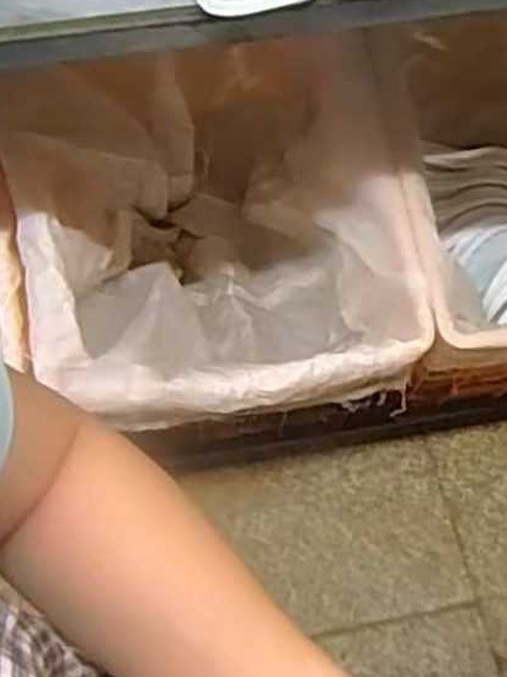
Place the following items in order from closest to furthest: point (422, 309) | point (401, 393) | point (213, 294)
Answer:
1. point (422, 309)
2. point (401, 393)
3. point (213, 294)

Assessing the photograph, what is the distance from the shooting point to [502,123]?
4.933ft

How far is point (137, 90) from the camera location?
1.33m

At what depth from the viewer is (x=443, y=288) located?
1.09m

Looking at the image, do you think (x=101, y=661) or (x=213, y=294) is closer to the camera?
(x=101, y=661)

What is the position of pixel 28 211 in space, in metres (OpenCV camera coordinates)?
(-0.264, -0.150, 1.070)

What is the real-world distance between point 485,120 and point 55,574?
1.32 meters

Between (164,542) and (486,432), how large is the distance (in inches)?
49.68

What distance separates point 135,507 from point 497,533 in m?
1.19

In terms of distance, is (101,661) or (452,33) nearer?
(101,661)

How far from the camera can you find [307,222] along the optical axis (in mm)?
1448

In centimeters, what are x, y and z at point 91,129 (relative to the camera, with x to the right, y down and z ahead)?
(-21.2, -27.4, 119.3)

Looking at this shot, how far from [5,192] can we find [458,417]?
826 mm

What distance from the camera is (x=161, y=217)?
144.1 centimetres

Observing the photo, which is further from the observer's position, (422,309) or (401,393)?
(401,393)

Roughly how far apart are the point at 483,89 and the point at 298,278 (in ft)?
1.45

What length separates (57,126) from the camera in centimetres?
114.9

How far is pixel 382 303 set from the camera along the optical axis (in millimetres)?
1141

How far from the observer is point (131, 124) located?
1272 millimetres

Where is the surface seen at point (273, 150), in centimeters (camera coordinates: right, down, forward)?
(3.7, -33.2, 159.8)

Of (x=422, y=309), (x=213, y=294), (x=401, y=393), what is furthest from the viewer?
(x=213, y=294)

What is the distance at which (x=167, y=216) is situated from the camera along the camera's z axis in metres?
1.44

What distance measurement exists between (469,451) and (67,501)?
1.25 meters
